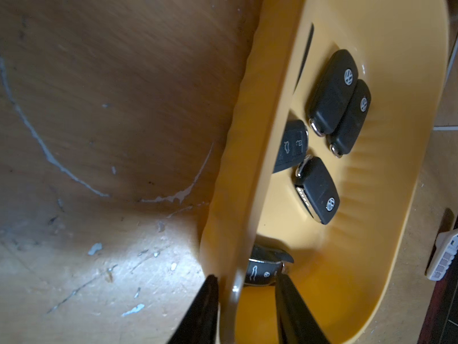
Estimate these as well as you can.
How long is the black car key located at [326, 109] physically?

Roughly 6.8 centimetres.

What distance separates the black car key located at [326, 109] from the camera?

It's about 16.0 centimetres away.

